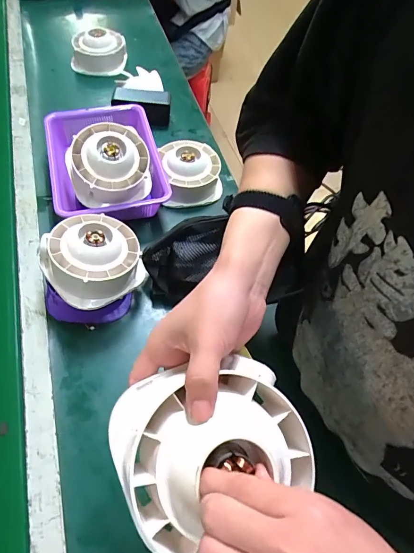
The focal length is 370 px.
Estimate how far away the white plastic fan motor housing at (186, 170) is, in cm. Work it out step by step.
Edge pixels: (190, 140), (190, 207)
True span ≈ 13.2 cm
Span in the image = 207 - 140 = 67 px
Distance = focal length * true span / span in the image = 370 * 13.2 / 67 = 72.9 cm
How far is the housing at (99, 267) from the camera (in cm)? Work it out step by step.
Edge pixels: (39, 265), (143, 265)
True span ≈ 15.1 cm
Span in the image = 143 - 39 = 104 px
Distance = focal length * true span / span in the image = 370 * 15.1 / 104 = 53.7 cm
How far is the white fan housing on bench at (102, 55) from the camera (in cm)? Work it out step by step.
Edge pixels: (72, 51), (127, 51)
True span ≈ 14.9 cm
Span in the image = 127 - 72 = 55 px
Distance = focal length * true span / span in the image = 370 * 14.9 / 55 = 100.2 cm
